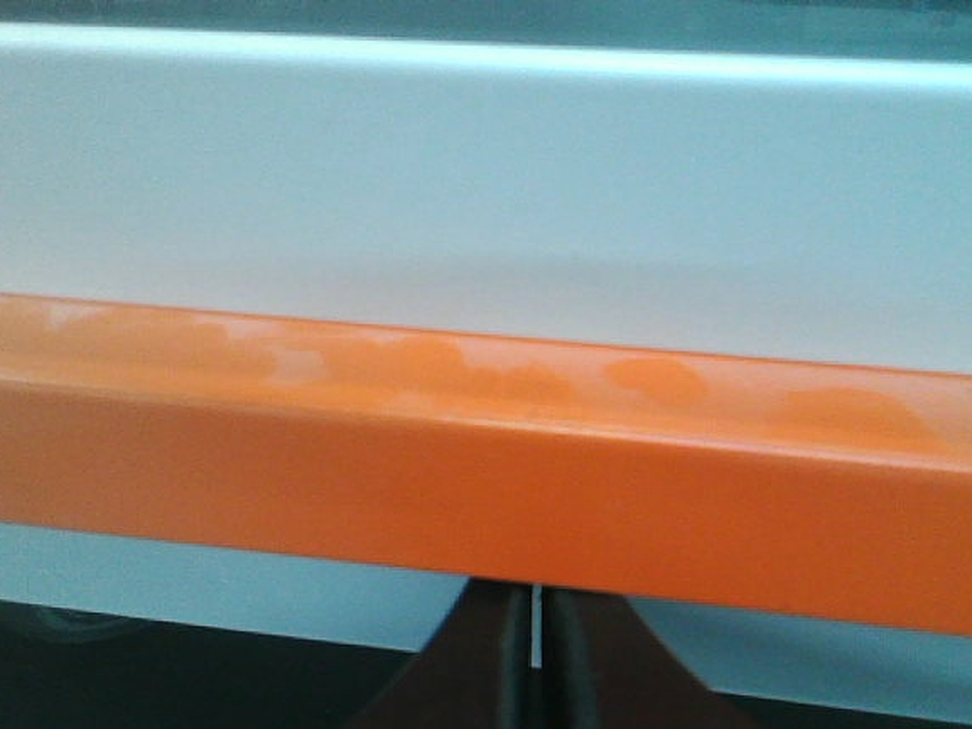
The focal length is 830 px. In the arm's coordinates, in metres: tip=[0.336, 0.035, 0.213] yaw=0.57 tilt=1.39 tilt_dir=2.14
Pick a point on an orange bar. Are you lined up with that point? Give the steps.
Orange bar: at (878, 496)
Spot straight below the gripper: (531, 587)
Error right in the image ≈ 0.035 m
Error up in the image ≈ -0.020 m (measured in the arm's xy plane; from this camera angle, the point appears above the landing spot)
Image right, in the arm's axes = (cos(yaw), sin(yaw)) = (cos(0.57), sin(0.57)) = (0.842, 0.540)
Image up, in the arm's axes = (-sin(yaw), cos(yaw)) = (-0.540, 0.842)
Move = error right × image right + error up × image up = 0.035 × (0.842, 0.540) + (-0.020) × (-0.540, 0.842) = (0.040, 0.002) m
Target = tip + move = (0.336, 0.035) + (0.040, 0.002) = (0.376, 0.037) m
Distance to move = √(0.040² + 0.002²) = 0.040 m
Lined up (within 0.02 m)? 0.040 ≥ 0.02, so no
